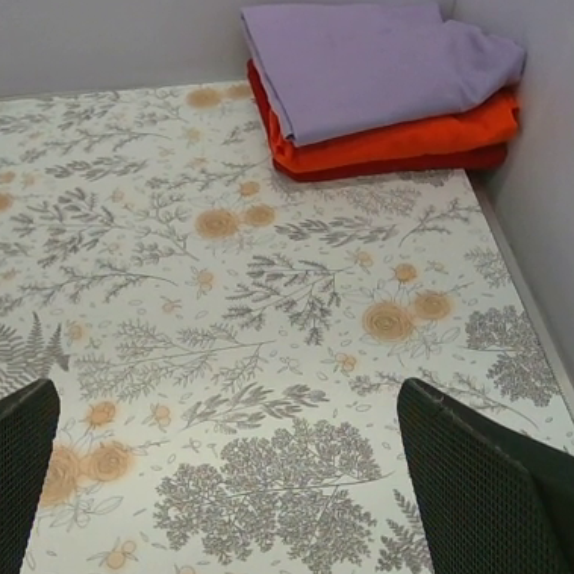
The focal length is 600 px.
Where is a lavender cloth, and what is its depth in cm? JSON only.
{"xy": [344, 70], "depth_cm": 56.4}
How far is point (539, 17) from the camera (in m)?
0.493
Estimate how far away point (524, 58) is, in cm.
51.9
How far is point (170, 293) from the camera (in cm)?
50.5
